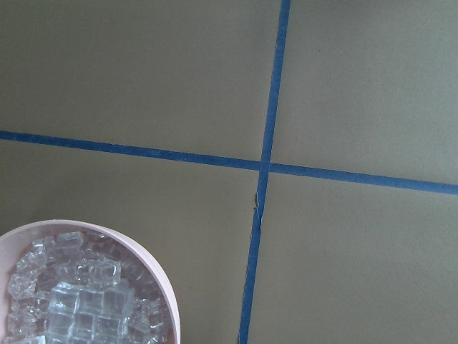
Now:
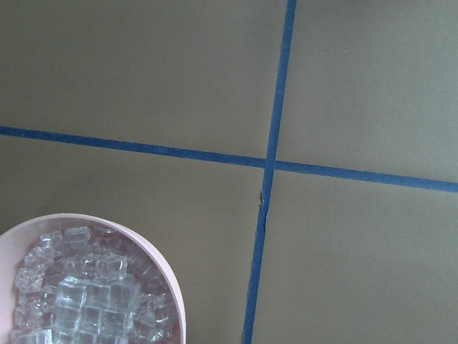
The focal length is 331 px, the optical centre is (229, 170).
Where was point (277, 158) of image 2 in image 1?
[271, 161]
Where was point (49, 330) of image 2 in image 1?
[43, 336]
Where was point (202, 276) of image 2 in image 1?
[197, 280]
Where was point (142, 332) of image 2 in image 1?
[136, 337]
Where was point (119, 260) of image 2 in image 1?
[113, 265]
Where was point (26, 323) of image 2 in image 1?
[19, 330]
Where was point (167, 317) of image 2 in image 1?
[161, 322]
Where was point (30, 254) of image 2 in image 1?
[22, 260]
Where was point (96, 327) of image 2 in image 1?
[90, 333]
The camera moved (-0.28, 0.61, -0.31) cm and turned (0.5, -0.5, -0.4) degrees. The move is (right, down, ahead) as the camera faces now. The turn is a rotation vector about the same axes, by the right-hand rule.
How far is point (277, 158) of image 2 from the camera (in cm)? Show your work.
In image 1: (271, 161)
Lens distortion: small
Without the rotation = (271, 161) rotated by (-0.5, 0.5, 0.4) degrees = (274, 164)
Disparity in y = 164 - 158 = 6 px, too small to triangulate
Depth by eye ~ 36.2 cm
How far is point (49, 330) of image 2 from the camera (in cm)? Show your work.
In image 1: (43, 336)
Lens distortion: small
Without the rotation = (43, 336) rotated by (-0.5, 0.5, 0.4) degrees = (45, 338)
Disparity in y = 338 - 330 = 8 px, too small to triangulate
Depth by eye ~ 31.9 cm
